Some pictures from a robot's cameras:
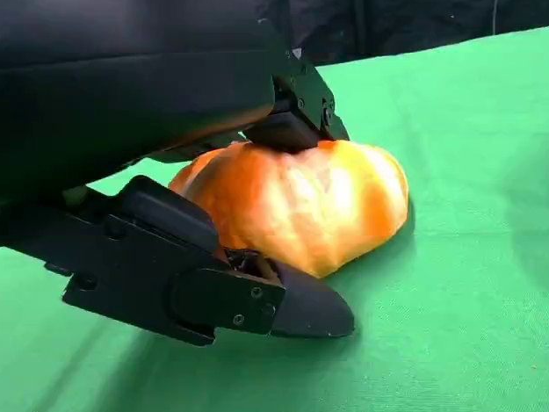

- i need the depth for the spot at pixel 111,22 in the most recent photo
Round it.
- The depth is 6 cm.
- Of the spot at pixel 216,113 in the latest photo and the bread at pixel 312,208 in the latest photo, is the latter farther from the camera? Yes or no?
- Yes
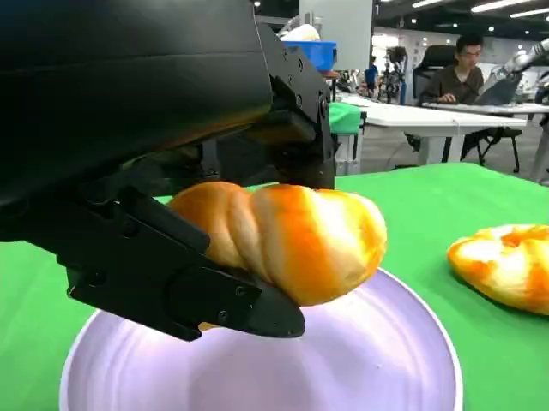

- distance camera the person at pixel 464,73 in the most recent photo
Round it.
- That's 258 cm.
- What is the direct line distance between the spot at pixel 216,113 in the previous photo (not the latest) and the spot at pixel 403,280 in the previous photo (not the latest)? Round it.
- Roughly 9 cm in a straight line.
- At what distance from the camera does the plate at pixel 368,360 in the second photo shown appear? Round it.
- 19 cm from the camera.
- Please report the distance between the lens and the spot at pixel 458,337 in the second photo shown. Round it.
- I'd say 21 cm.
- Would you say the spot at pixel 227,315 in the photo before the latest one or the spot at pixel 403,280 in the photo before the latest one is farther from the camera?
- The spot at pixel 403,280 in the photo before the latest one, I'd say.
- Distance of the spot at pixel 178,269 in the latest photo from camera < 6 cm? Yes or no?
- No
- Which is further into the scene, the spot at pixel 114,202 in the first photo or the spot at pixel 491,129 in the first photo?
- The spot at pixel 491,129 in the first photo is deeper.
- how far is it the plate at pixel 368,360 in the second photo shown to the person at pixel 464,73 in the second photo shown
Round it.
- ~297 cm
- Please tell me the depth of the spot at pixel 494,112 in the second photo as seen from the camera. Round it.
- Around 203 cm.
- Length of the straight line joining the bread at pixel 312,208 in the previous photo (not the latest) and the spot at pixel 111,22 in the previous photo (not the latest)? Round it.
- Somewhere around 8 cm.
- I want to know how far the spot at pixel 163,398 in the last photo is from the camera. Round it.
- The camera is 17 cm from the spot at pixel 163,398 in the last photo.
